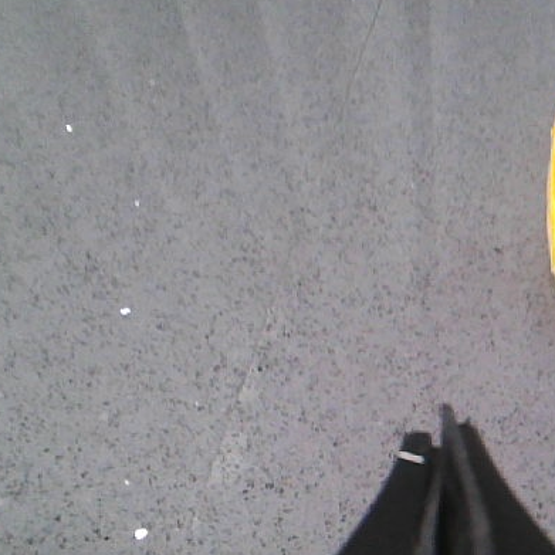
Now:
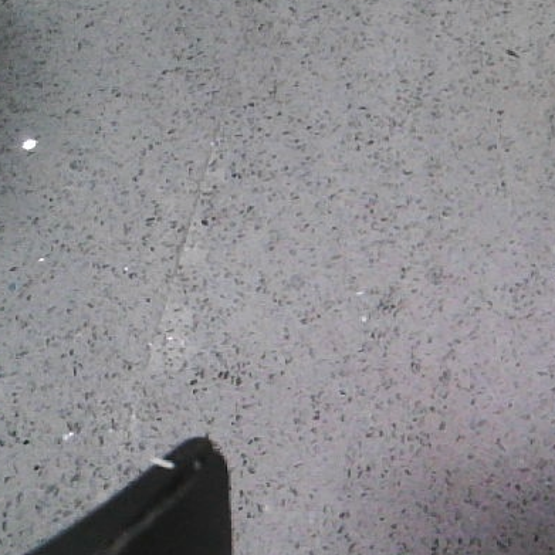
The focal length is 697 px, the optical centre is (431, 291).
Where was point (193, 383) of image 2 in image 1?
[245, 492]
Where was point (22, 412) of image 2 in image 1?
[105, 514]
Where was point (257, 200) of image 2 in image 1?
[301, 353]
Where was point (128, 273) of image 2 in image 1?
[197, 406]
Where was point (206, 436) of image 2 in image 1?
[253, 534]
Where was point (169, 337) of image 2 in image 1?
[227, 456]
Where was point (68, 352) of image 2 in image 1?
[146, 467]
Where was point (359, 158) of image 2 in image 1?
[382, 322]
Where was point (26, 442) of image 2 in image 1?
[106, 538]
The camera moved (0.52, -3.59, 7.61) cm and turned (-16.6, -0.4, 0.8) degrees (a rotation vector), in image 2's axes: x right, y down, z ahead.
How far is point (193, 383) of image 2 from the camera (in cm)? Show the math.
Same point in image 1: (245, 492)
Lens distortion: small
Corrected for the turn = (245, 492) rotated by (16.6, 0.4, -0.8) degrees = (259, 287)
Parallax in y = 287 - 383 = -96 px
Pixels from centre = 287 - 291 = -4 px
Depth = (focal length * move down - pixels from centre * move ahead) / parallax = (697 * (-3.59) - (-4) * 7.61) / (-96) = (-2502.23 - (-30.44)) / (-96) = -2471.79 / (-96) = 25.7 cm
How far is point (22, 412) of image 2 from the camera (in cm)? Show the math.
Same point in image 1: (105, 514)
Lens distortion: small
Corrected for the turn = (105, 514) rotated by (16.6, 0.4, -0.8) degrees = (128, 309)
Parallax in x = 128 - 22 = 106 px
Pixels from centre = 128 - 431 = -303 px
Depth = (focal length * move right - pixels from centre * move ahead) / parallax = (697 * 0.52 - (-303) * 7.61) / 106 = (362.44 - (-2305.83)) / 106 = 2668.27 / 106 = 25.2 cm
